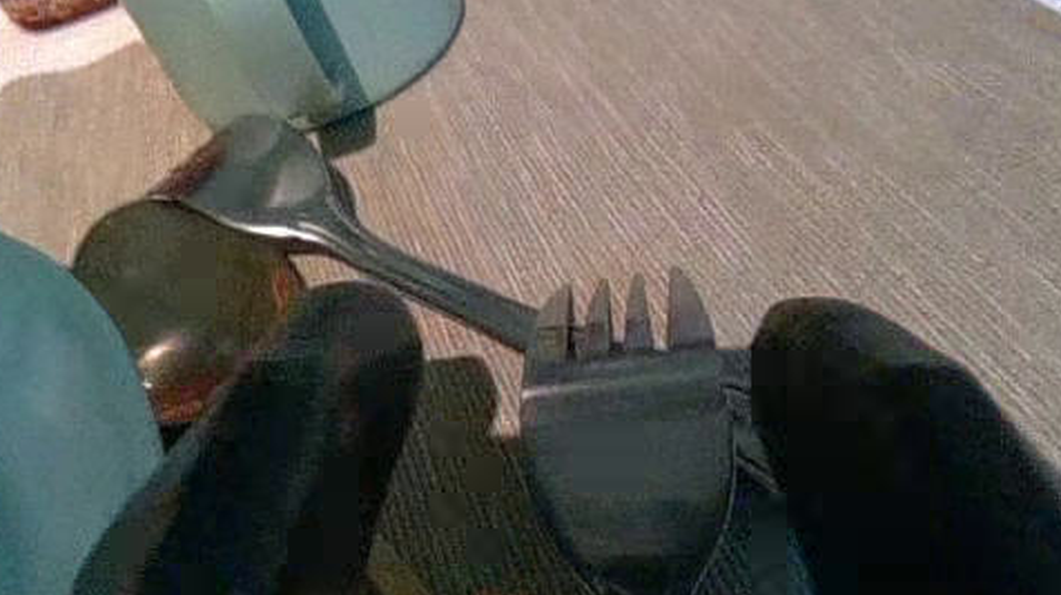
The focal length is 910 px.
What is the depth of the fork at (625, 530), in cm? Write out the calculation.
Physical span: about 2.1 cm
Endpoints: (557, 539), (725, 518)
Span in pixels = sqrt((725 - 557)^2 + (539 - 518)^2) = 169 px
Depth = focal length * physical span / span in pixels = 910 * 2.1 / 169 = 11.3 cm
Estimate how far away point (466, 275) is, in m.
0.167
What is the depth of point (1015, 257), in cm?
14.1
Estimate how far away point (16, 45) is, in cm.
28.7
